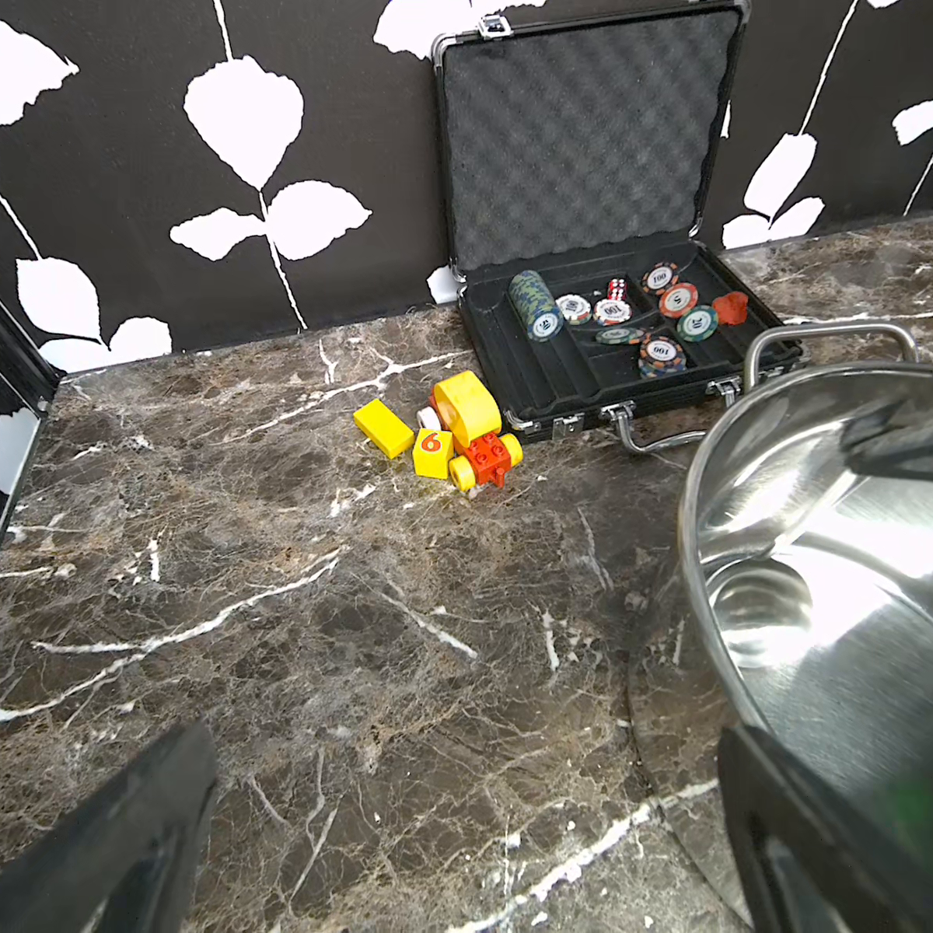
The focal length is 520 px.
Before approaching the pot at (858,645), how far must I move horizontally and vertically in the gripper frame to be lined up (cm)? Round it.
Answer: right by 27 cm and down by 18 cm
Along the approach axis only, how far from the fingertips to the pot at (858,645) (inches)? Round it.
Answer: 8 in
